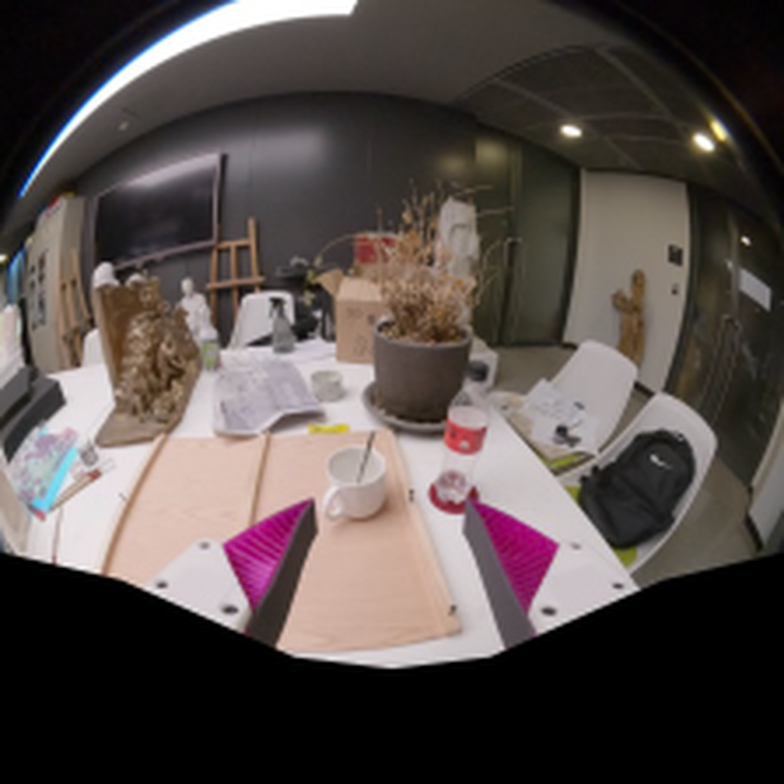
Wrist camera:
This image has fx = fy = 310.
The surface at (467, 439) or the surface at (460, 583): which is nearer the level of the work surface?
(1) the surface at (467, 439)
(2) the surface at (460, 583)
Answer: (2) the surface at (460, 583)
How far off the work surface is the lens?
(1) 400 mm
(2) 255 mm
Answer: (1) 400 mm
